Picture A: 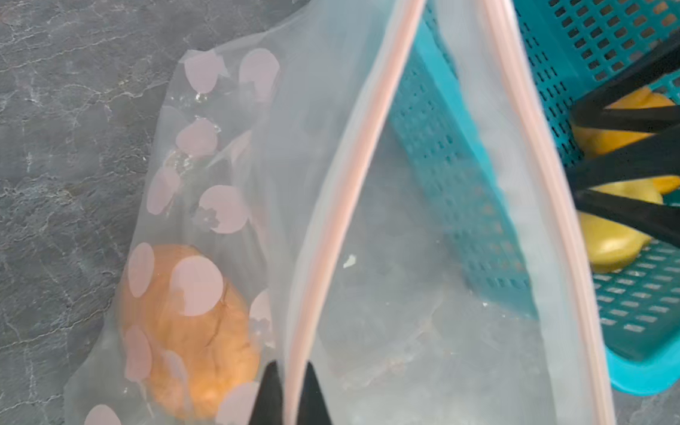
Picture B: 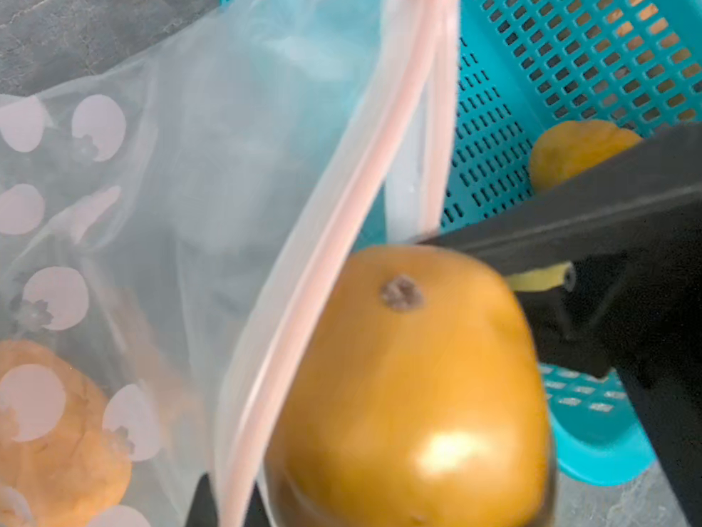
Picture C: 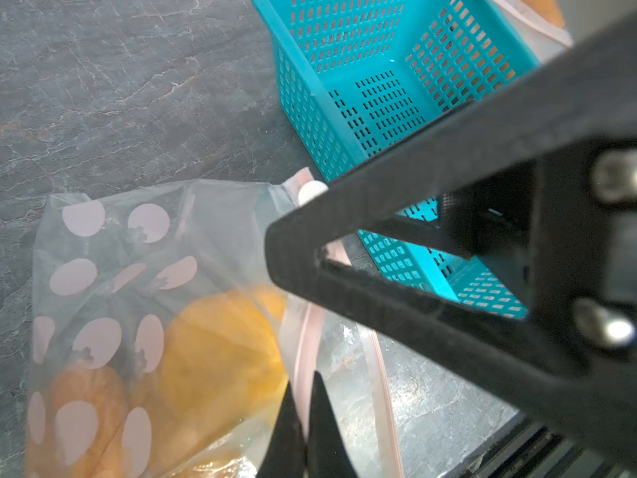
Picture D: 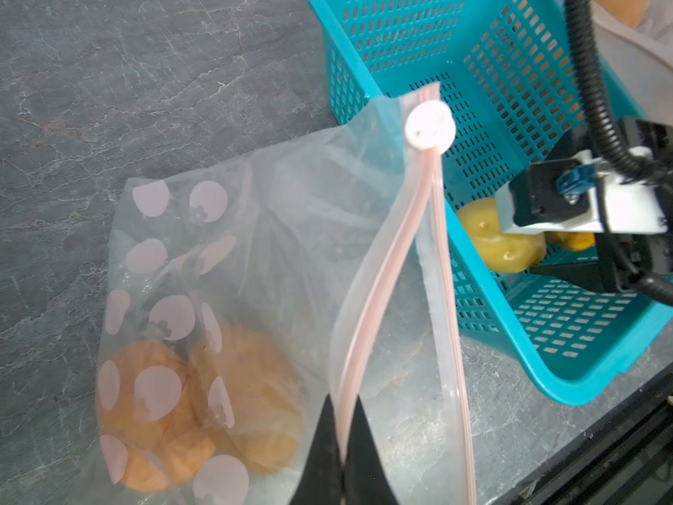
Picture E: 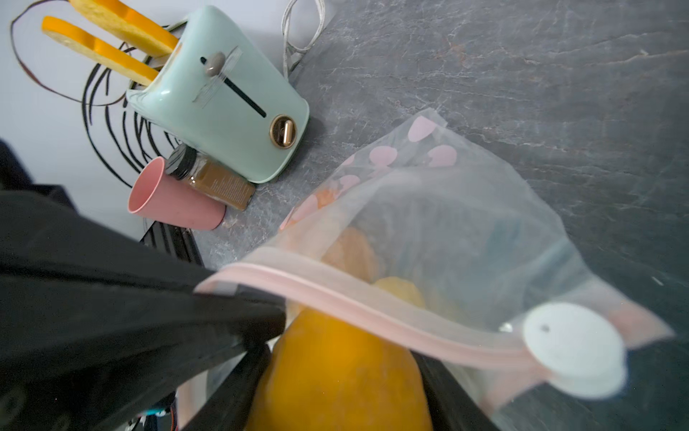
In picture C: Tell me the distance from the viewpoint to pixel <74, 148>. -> Approximately 23.0 centimetres.
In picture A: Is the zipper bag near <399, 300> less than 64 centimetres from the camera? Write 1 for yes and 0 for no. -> 1
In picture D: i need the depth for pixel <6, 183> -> I'd say 22.6 centimetres.
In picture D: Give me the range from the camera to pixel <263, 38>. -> Close to 32.0 centimetres.
